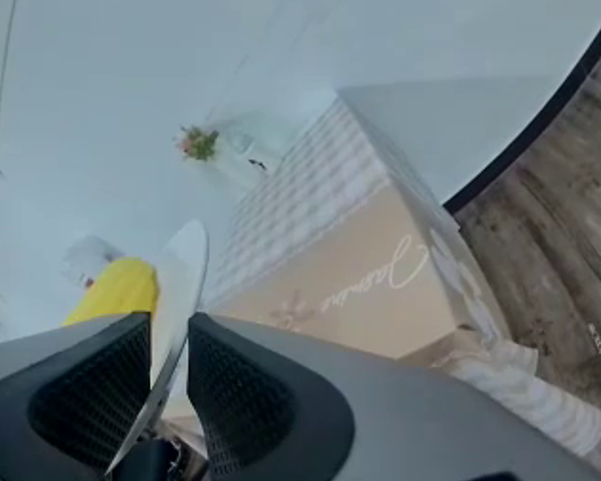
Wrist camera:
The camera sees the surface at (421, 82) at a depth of 90.3 cm.
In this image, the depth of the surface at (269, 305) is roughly 54.1 cm.
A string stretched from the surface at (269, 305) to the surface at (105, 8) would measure 109.6 cm.
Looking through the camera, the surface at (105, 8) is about 62.7 cm away.
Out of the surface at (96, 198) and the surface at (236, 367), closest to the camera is the surface at (236, 367).
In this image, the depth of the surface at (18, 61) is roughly 68.0 cm.
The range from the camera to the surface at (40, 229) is 144.6 cm.
